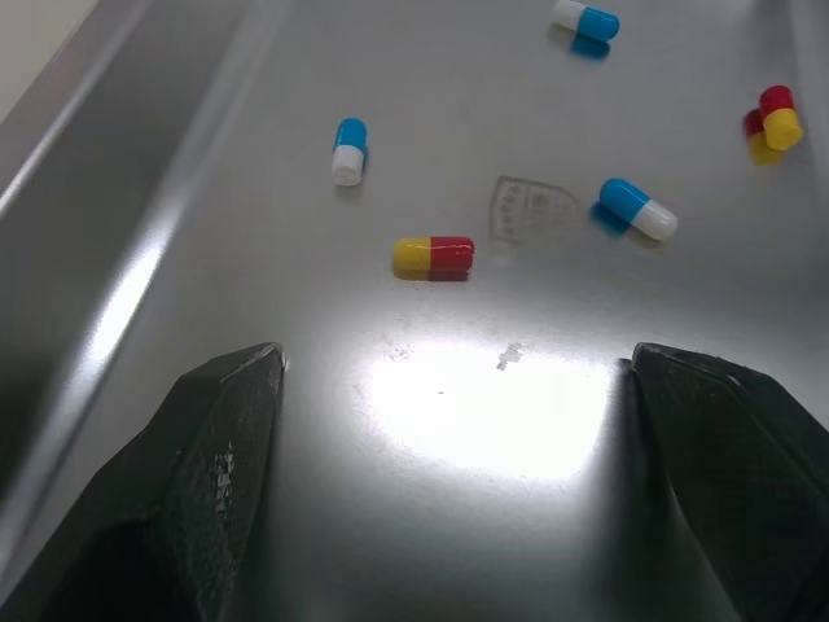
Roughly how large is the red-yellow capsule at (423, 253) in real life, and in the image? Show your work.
Actual size ≈ 1.7 cm
Edges: (393, 253), (473, 253)
Size in the image = 473 − 393 = 80 px
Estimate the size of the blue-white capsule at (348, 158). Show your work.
Actual size ≈ 1.6 cm
Edges: (347, 184), (352, 118)
Size in the image = √((352 − 347)² + (184 − 118)²) = 66 px
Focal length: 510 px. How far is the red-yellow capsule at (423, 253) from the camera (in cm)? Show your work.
Distance = focal length × actual size ÷ size in the image = 510 × 1.7 ÷ 80 = 10.8 cm
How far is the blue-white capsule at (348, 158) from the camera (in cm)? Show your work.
Distance = focal length × actual size ÷ size in the image = 510 × 1.6 ÷ 66 = 12.4 cm
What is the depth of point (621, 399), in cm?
10.1
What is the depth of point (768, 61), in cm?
15.0
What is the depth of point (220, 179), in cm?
12.1
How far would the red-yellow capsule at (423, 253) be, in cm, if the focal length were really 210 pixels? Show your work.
Distance = focal length × actual size ÷ size in the image = 210 × 1.7 ÷ 80 = 4.5 cm
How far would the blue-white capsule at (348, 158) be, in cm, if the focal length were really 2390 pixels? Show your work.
Distance = focal length × actual size ÷ size in the image = 2390 × 1.6 ÷ 66 = 57.9 cm
